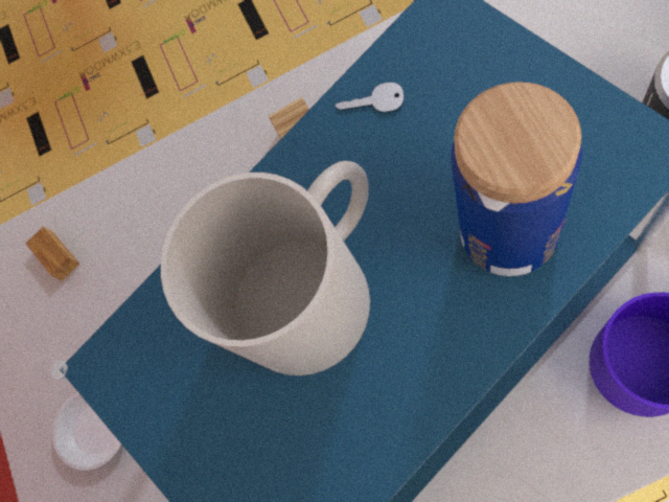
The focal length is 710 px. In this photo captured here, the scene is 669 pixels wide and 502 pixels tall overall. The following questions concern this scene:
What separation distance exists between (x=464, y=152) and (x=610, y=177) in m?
0.17

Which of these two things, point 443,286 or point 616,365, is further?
point 616,365

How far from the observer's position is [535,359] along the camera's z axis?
0.62 m

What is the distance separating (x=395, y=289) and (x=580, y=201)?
0.13 metres

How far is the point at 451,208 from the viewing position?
0.46 m

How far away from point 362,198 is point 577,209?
136mm

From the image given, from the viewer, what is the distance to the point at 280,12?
1579mm

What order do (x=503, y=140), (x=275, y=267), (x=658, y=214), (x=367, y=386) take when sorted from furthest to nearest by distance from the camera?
(x=658, y=214), (x=275, y=267), (x=367, y=386), (x=503, y=140)

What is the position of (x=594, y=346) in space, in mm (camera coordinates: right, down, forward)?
(217, 80, 593)

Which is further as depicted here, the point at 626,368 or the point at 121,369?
the point at 626,368

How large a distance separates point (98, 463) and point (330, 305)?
0.41 meters

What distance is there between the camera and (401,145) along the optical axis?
0.48 metres

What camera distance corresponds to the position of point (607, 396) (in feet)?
1.95

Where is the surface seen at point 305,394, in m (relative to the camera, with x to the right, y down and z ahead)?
(-0.018, 0.090, 0.444)

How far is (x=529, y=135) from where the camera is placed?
317mm

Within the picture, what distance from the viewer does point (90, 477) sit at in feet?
2.23

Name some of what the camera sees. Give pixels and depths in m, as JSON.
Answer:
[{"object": "block", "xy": [52, 253], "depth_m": 0.736}, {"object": "key", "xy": [378, 99], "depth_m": 0.489}, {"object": "bowl", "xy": [82, 436], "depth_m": 0.691}, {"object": "jar", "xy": [514, 175], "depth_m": 0.313}]

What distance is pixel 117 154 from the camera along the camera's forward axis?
1.56 meters
